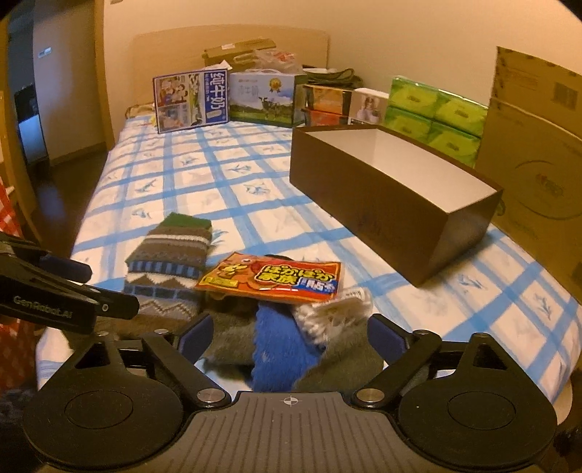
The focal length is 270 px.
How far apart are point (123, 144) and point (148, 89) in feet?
2.716

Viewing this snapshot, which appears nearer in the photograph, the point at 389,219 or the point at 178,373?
the point at 178,373

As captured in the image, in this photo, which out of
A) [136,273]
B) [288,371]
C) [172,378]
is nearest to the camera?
[172,378]

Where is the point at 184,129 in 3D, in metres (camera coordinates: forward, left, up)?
(0.883, 0.390, 0.447)

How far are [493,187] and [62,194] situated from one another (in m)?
2.566

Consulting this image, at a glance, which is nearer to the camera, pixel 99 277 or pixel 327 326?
pixel 327 326

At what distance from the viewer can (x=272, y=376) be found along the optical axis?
0.660ft

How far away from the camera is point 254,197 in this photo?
496 mm

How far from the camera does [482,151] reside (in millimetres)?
469

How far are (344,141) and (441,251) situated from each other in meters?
0.354

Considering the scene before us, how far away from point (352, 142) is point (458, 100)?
28.8 cm

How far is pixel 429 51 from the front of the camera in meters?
0.913

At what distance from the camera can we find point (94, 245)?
366mm

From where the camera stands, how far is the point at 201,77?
0.800m

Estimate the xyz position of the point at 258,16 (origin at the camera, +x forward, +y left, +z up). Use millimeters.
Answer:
(1296, 213, 1542)

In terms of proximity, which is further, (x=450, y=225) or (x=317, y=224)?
(x=317, y=224)

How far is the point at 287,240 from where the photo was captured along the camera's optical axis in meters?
0.401

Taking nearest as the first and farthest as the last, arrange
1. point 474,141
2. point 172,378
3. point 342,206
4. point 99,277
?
1. point 172,378
2. point 99,277
3. point 342,206
4. point 474,141

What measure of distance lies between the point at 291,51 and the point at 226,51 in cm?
52.7

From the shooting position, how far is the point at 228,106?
918 millimetres

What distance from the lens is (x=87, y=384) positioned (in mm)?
49

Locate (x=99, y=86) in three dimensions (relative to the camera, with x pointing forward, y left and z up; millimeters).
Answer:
(1170, 1210, 1036)

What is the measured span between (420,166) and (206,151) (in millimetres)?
543
